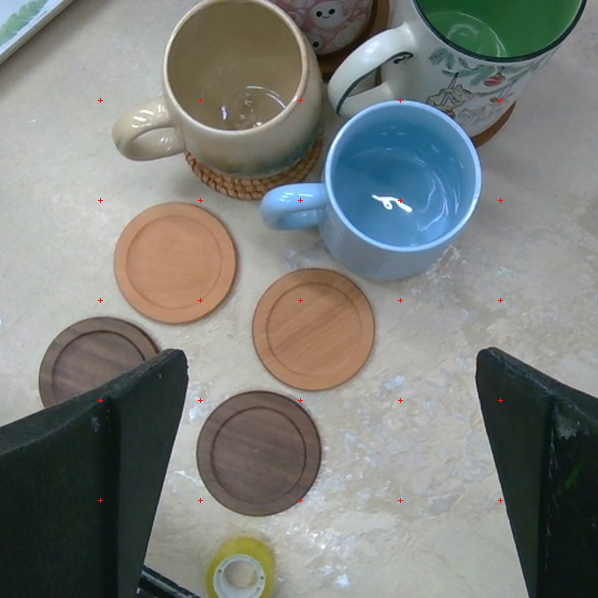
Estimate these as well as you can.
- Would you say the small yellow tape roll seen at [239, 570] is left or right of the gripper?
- I'm going with left.
